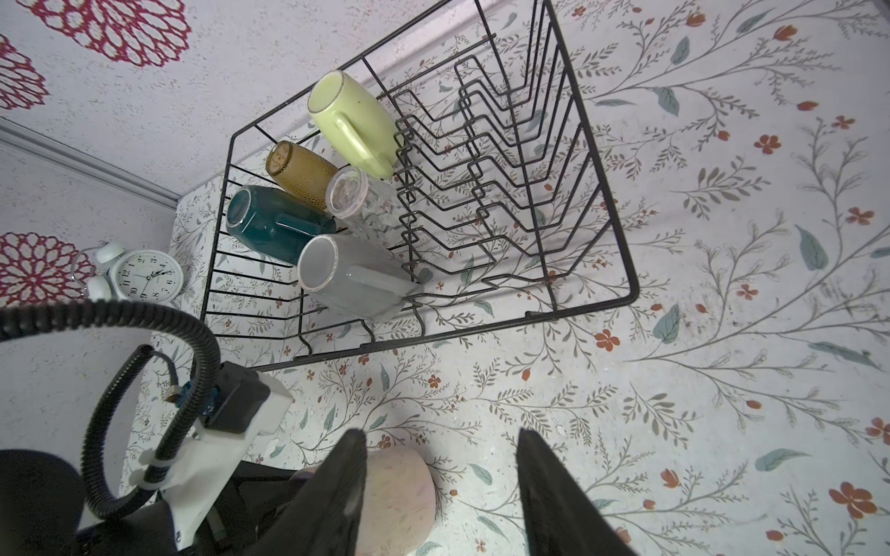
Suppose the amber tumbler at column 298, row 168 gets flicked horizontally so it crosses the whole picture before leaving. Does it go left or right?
right
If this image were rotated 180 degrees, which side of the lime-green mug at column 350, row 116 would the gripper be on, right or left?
left
